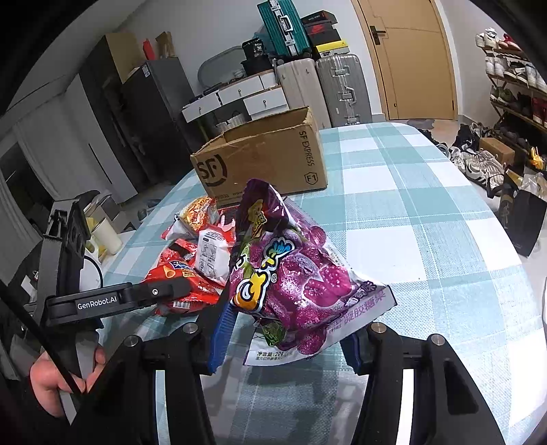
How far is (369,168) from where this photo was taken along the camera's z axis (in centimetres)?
31.5

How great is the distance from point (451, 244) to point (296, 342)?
18.9 cm

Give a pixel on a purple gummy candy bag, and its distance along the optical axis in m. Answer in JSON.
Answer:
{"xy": [294, 277], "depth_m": 0.088}

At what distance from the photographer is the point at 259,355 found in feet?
0.356

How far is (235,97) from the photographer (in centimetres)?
147.9

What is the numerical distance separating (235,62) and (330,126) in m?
1.197

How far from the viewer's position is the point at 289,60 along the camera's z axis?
1.251 m

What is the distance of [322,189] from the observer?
308 mm

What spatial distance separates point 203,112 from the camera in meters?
1.570

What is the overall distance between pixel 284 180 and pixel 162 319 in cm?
25.5

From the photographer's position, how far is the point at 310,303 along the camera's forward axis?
8.3 cm

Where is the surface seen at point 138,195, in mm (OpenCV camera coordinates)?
(-2156, -613, 2541)

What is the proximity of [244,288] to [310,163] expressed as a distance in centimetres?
22.7

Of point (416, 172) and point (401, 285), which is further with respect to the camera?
point (416, 172)

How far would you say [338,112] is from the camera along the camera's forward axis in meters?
1.441

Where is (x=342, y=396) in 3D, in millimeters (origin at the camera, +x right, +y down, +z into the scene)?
(42, 114, 114)

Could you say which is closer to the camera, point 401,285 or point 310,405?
point 310,405

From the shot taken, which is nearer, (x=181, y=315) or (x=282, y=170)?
(x=181, y=315)
